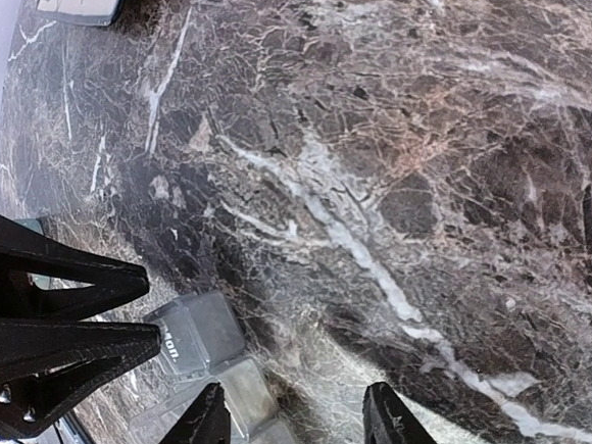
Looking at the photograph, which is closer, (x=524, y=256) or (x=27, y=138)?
(x=524, y=256)

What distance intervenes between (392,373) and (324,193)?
0.060 meters

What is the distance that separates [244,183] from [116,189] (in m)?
0.096

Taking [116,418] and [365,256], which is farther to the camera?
[116,418]

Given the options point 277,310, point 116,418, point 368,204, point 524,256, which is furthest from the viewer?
point 116,418

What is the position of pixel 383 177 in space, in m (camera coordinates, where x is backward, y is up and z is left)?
(-0.095, 0.012, -0.024)

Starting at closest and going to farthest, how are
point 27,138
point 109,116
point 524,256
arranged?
point 524,256 → point 109,116 → point 27,138

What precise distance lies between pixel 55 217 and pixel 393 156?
0.887 ft

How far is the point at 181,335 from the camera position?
0.389 ft

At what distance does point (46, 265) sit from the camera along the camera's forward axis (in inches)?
4.43

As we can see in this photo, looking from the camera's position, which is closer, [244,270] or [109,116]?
[244,270]

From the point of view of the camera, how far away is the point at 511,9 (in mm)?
68

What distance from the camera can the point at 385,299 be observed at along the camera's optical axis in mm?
98

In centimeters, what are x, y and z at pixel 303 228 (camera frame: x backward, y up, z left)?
(-11.1, -0.2, -0.2)

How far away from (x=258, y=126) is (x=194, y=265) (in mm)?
66

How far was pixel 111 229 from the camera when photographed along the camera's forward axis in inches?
7.22

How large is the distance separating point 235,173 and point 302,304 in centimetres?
5.2

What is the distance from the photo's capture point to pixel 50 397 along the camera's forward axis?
0.335 ft

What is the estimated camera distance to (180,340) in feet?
0.391

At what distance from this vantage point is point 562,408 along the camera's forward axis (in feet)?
0.228

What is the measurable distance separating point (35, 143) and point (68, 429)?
0.376 metres

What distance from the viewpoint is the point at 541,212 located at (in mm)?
72

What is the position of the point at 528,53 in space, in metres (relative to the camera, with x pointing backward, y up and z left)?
(-0.068, 0.043, -0.059)
